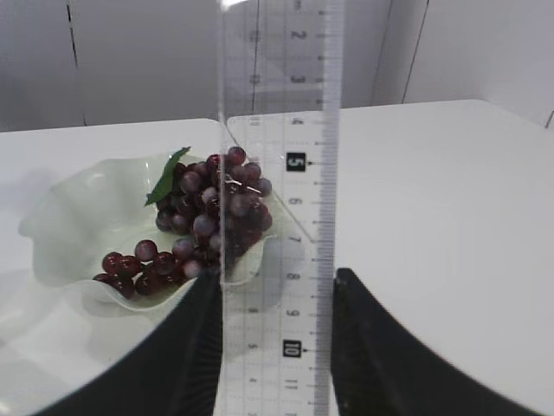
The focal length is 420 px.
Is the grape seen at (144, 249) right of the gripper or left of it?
Left
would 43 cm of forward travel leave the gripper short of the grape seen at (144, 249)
No
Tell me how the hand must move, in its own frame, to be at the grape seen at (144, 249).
Left by 10.5 cm / down by 11.9 cm / forward by 20.9 cm
